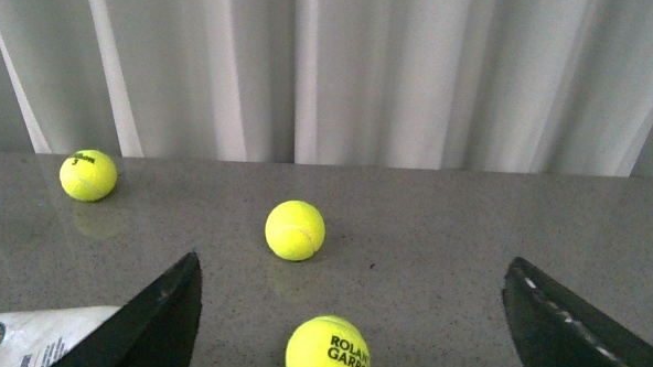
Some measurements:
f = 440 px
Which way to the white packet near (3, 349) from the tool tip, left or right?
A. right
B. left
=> B
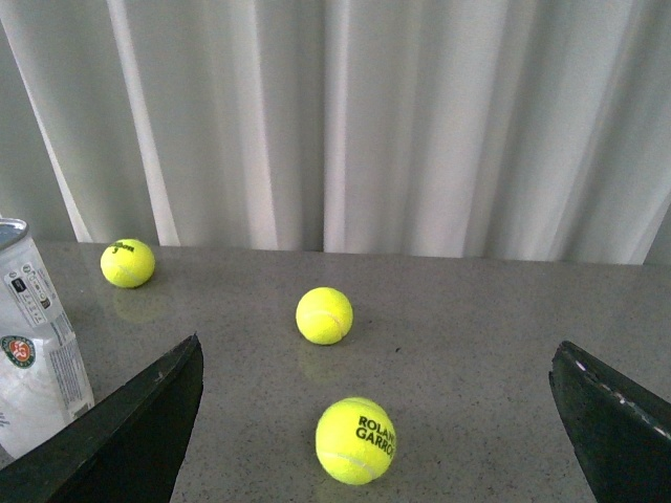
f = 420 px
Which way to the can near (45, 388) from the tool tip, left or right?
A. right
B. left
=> B
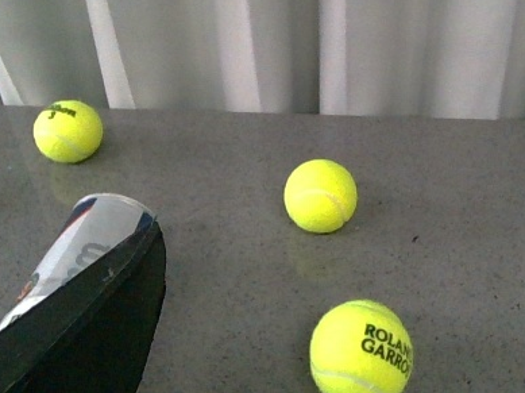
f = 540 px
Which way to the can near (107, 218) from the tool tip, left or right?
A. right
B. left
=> B
